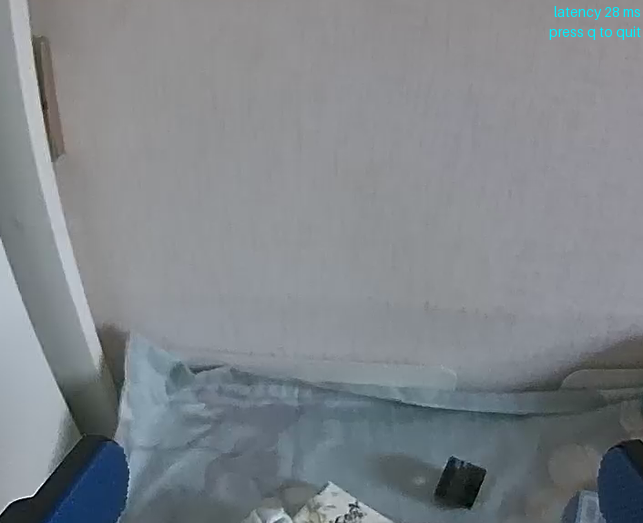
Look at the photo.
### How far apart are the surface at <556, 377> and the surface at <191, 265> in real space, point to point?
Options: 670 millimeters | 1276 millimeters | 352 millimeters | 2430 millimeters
352 millimeters

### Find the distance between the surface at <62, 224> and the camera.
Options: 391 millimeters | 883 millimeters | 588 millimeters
391 millimeters

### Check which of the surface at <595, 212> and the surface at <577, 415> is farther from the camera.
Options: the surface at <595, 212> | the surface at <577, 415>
the surface at <577, 415>

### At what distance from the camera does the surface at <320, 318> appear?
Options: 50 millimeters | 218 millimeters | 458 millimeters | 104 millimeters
458 millimeters

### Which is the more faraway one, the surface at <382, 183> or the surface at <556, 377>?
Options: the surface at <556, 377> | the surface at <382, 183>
the surface at <556, 377>

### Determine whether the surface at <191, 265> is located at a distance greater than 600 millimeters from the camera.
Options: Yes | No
No

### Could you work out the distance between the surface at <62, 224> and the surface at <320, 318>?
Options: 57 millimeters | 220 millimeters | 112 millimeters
220 millimeters

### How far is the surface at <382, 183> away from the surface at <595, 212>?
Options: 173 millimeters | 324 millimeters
173 millimeters

